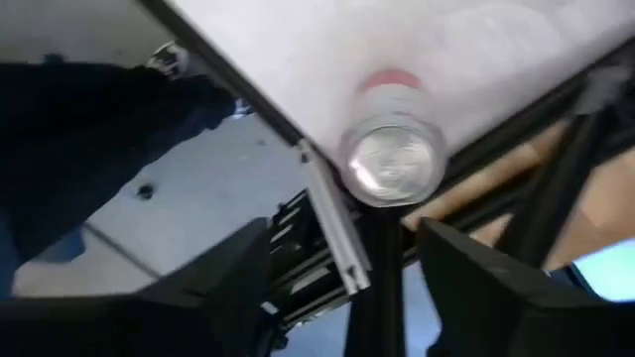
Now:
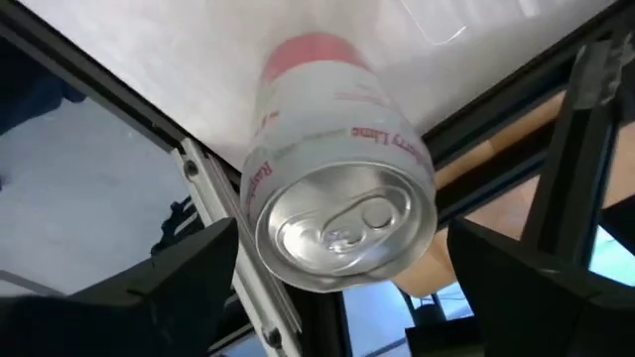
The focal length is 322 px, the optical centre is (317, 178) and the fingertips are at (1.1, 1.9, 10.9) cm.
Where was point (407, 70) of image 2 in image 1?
[457, 98]
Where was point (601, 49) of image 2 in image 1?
[607, 72]
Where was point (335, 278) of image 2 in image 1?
[385, 201]
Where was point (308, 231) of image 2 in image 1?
[372, 166]
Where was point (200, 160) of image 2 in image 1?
[311, 153]
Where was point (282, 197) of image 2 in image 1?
[360, 143]
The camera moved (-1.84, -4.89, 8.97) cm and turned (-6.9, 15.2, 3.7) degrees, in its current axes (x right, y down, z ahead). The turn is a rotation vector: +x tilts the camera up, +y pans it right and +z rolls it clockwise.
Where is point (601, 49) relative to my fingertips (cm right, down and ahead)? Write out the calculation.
Match in image 1: (607, 72)
Lens distortion: small
Corrected for the turn = (607, 72) rotated by (6.9, -15.2, -3.7) degrees = (481, 36)
Disparity in x = 481 − 601 = -120 px
Pixels from centre = 481 − 317 = 164 px
Depth = (focal length × move right − pixels from centre × move ahead) ÷ disparity = (322 × (-1.84) − 164 × 8.97) ÷ (-120) = (-592.48 − 1471.08) ÷ (-120) = -2063.56 ÷ (-120) = 17.2 cm
Right of the camera ≈ 15.4 cm
Down from the camera ≈ -7.0 cm
From the fingertips = (right, down, depth) − fingertips = (15.4, -7.0, 17.2) − (1.1, 1.9, 10.9) = (14.3, -8.9, 6.3) cm
Is that point where the fingertips would close? no
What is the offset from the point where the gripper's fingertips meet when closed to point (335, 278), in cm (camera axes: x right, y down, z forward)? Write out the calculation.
Match in image 1: (385, 201)
Lens distortion: small
Corrected for the turn = (385, 201) rotated by (6.9, -15.2, -3.7) degrees = (299, 160)
Disparity in y = 160 − 278 = -118 px
Pixels from centre = 160 − 178 = -18 px
Depth = (focal length × move down − pixels from centre × move ahead) ÷ disparity = (322 × (-4.89) − (-18) × 8.97) ÷ (-118) = (-1574.58 − (-161.46)) ÷ (-118) = -1413.12 ÷ (-118) = 12.0 cm
Right of the camera = (x − centre x) × depth ÷ focal length = (335 − 317) × 12.0 ÷ 322 = 0.7 cm
Down from the camera = (y − centre y) × depth ÷ focal length = (278 − 178) × 12.0 ÷ 322 = 3.7 cm
From the fingertips = (right, down, depth) − fingertips = (0.7, 3.7, 12.0) − (1.1, 1.9, 10.9) = (-0.4, 1.8, 1.1) cm
Is that point where the fingertips would close? no
